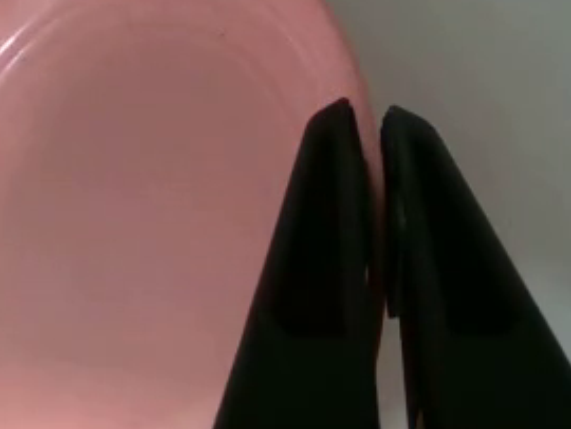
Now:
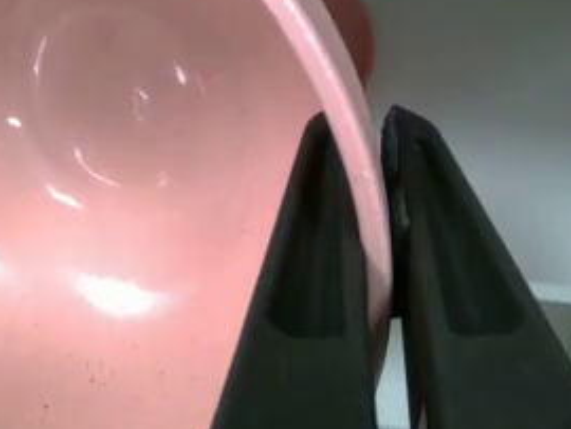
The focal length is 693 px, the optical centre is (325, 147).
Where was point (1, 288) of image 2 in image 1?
out of view
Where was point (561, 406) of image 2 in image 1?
on the gripper
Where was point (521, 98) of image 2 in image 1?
out of view
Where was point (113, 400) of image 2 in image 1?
out of view
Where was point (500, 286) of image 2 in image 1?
on the gripper
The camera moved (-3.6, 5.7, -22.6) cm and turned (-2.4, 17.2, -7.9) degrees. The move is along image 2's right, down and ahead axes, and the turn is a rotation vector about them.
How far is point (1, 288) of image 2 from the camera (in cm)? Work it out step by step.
Match in image 1: out of view, so can't triangulate
Depth by eye ≈ 15.9 cm
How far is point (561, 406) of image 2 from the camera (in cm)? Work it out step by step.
Match in image 1: it moves with the camera, so can't triangulate
Depth by eye ≈ 7.0 cm
